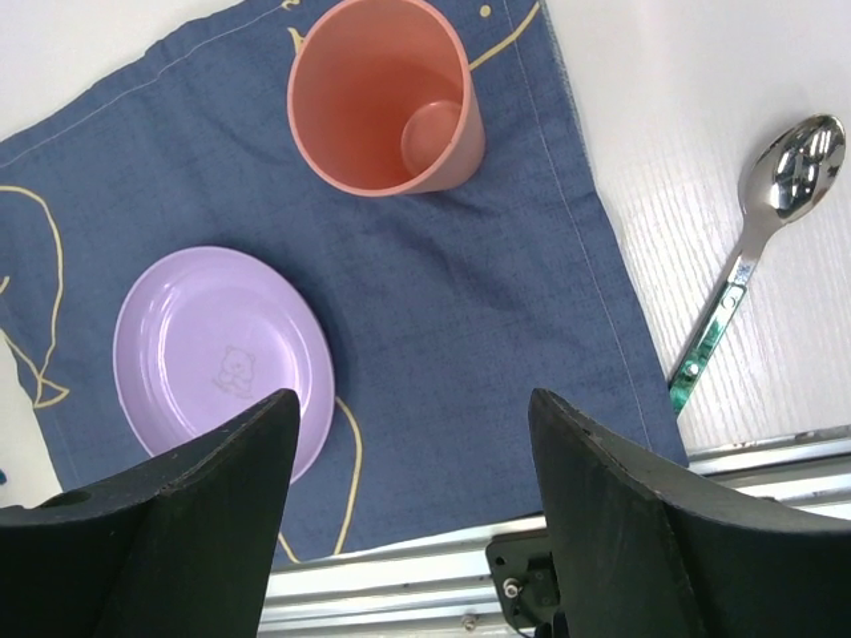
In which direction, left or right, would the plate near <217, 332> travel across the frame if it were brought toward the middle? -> right
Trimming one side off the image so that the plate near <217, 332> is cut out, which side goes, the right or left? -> left
